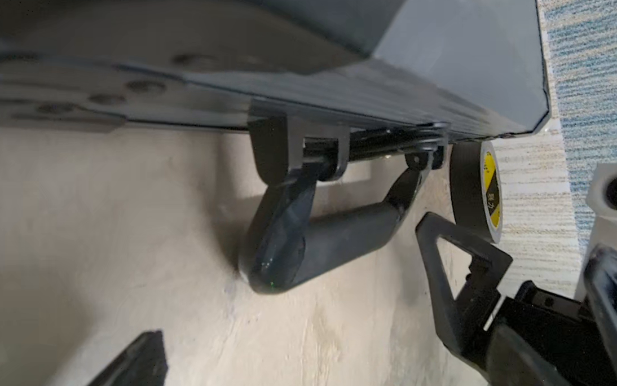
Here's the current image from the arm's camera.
- the surface at (514,164) depth value: 0.47 m
- real distance the surface at (402,256) to the surface at (52,241): 0.22 m
- farther from viewpoint the surface at (569,262) vs the surface at (402,256): the surface at (569,262)
- closest to lens, the surface at (392,241) or the surface at (208,361): the surface at (208,361)
- the surface at (143,156) distance from viewpoint: 0.12 m
- the surface at (52,241) depth (from camera): 0.10 m
